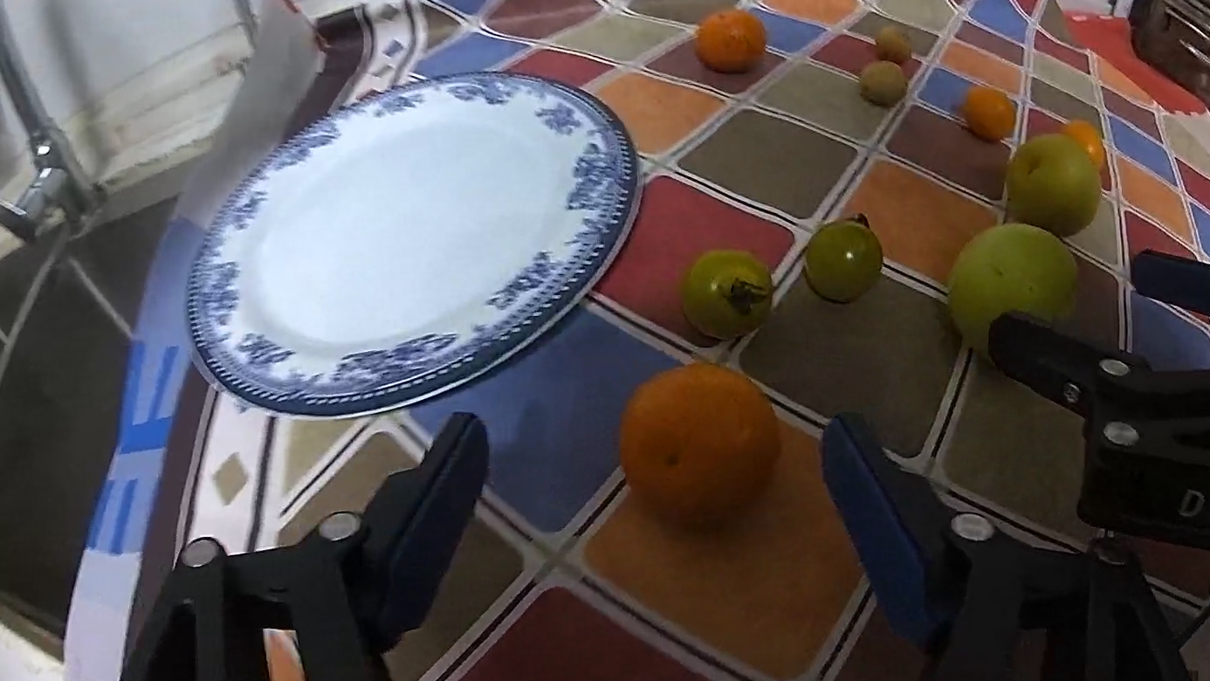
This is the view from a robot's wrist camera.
[request] If I add a logo on one half, which half keeps it off the green apple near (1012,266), left or right?
[reply] left
[request] To push the plate near (410,239) off the farther of the photo's left and right edges, which side of it do I poke, right or left?
[reply] left
[request] Sweeping across the image from its left edge, which of the green apple or the orange near (702,440) would the gripper draw level with first?
[reply] the orange
[request] If this image were a map with north pointing up, which of the orange near (702,440) or the green apple would lie further north?
[reply] the green apple
[request] Sorting the orange near (702,440) and the green apple by pixel row counted from the top, smallest first, which ends up first in the list: the green apple or the orange near (702,440)?
[reply] the green apple
